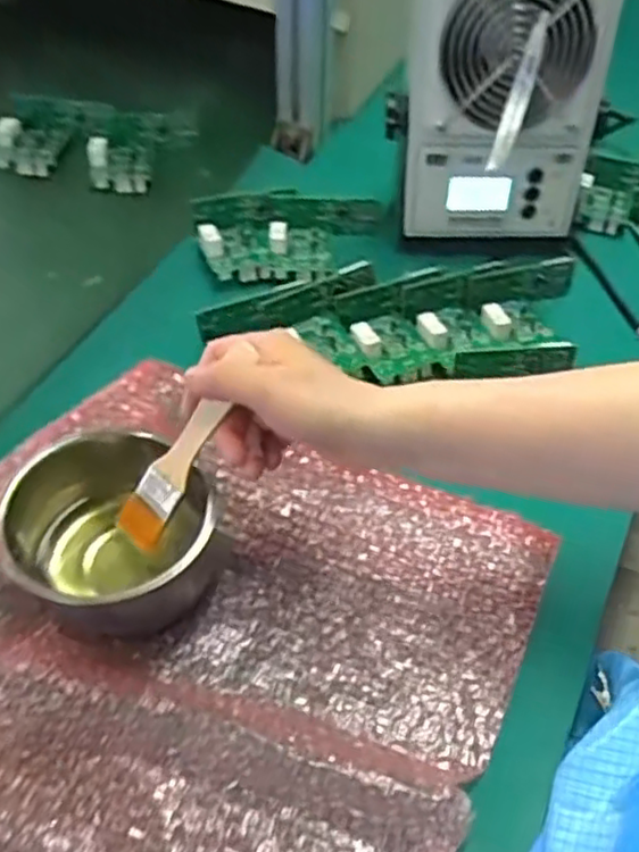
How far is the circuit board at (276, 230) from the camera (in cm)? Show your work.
Edge pixels: (194, 229), (382, 215)
Actual span ≈ 17.1 cm
Span in pixels = √((382 - 194)² + (229 - 215)²) = 189 px
Focal length ≈ 740 px
Distance from the camera = focal length · actual span / span in pixels = 740 · 17.1 / 189 = 67.0 cm
